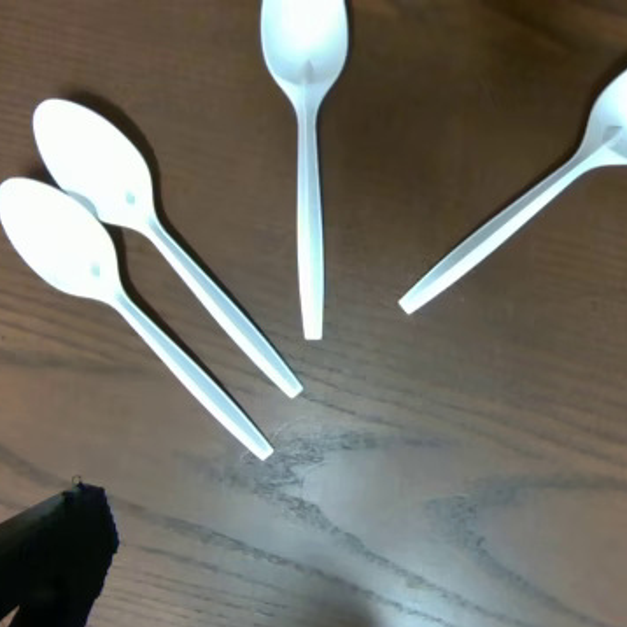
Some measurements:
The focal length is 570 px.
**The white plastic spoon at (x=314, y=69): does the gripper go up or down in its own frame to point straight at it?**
Go up.

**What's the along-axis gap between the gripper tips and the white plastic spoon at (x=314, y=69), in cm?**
19.6 centimeters ahead.

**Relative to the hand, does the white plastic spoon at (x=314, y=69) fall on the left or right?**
The answer is left.

